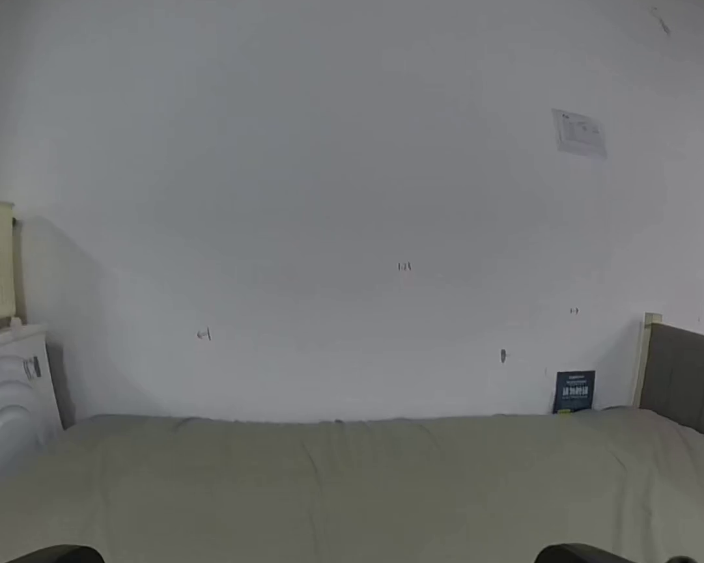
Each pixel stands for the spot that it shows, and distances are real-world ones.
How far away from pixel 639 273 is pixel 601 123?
1.877 feet

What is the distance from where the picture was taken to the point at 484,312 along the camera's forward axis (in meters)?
1.160

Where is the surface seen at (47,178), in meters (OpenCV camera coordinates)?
(-1.170, -0.490, 1.125)

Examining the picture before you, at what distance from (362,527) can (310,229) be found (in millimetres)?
855

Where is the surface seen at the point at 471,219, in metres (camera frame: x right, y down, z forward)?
(0.380, -0.210, 1.157)

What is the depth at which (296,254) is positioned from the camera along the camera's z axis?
3.760 ft

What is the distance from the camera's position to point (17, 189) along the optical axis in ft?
3.681

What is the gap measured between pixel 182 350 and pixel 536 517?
112.4 cm

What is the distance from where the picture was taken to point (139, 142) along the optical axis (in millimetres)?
1133

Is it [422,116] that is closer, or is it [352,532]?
[352,532]

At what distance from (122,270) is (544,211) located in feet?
4.748

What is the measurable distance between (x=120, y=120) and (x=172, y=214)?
1.501 ft

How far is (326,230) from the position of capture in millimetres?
1148

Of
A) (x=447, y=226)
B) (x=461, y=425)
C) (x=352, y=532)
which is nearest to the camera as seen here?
(x=352, y=532)

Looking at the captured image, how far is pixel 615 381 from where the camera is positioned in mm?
1167

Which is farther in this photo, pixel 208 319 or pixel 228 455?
pixel 208 319

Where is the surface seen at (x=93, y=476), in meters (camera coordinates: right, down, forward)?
(-0.609, 0.426, 0.637)

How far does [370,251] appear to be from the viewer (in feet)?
3.774

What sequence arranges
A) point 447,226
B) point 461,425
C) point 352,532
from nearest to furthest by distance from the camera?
1. point 352,532
2. point 461,425
3. point 447,226

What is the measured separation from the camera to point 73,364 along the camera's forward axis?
1.133 m

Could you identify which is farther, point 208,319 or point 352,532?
point 208,319

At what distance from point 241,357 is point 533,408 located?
1026 millimetres

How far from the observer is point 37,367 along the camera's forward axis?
93.4cm
